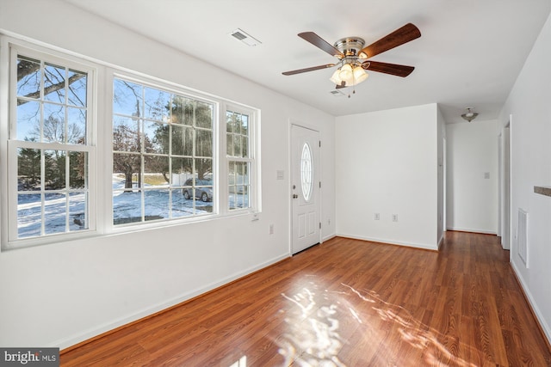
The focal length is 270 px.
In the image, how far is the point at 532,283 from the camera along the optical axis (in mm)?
2676

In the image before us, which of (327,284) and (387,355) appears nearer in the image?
(387,355)

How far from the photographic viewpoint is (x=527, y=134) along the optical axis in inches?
114

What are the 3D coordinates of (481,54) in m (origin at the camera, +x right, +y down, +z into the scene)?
(2.12, -1.33, 2.77)

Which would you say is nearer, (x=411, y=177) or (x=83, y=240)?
(x=83, y=240)

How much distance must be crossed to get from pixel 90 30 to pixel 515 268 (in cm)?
538

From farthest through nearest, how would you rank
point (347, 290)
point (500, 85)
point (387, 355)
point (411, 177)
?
point (411, 177) → point (500, 85) → point (347, 290) → point (387, 355)

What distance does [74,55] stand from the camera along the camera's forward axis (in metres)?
2.08

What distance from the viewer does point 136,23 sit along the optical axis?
226 cm

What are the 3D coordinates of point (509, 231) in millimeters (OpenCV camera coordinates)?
(4109, 847, 4742)

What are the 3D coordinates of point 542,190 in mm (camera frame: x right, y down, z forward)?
(2088, 54, 2107)

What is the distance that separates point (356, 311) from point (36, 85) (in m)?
3.24

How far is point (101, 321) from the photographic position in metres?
2.17

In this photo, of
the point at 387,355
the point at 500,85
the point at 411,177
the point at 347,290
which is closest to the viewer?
the point at 387,355

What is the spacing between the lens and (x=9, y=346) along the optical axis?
1755 mm

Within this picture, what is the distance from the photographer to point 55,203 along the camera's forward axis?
2033 millimetres

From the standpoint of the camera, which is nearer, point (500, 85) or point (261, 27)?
point (261, 27)

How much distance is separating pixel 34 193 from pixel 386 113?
204 inches

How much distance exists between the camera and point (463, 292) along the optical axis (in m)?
2.99

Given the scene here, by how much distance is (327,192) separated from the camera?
5445 mm

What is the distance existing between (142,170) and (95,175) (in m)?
0.41

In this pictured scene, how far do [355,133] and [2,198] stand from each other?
520cm

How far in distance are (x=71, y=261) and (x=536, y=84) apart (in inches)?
169
